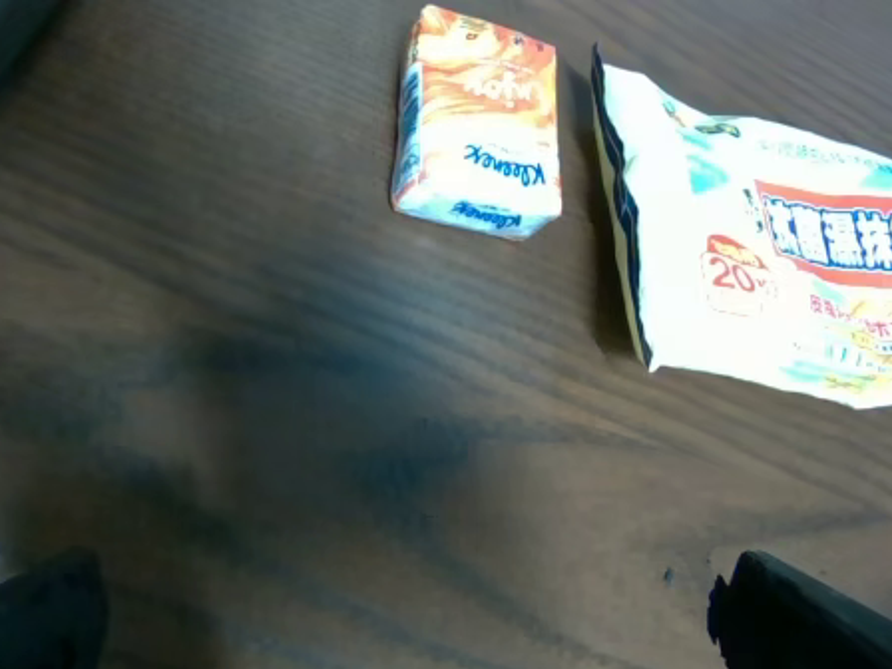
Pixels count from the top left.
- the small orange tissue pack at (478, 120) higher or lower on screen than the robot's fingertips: higher
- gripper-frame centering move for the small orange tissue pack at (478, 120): 23 mm to the right, 50 mm up
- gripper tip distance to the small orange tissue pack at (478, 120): 160 mm
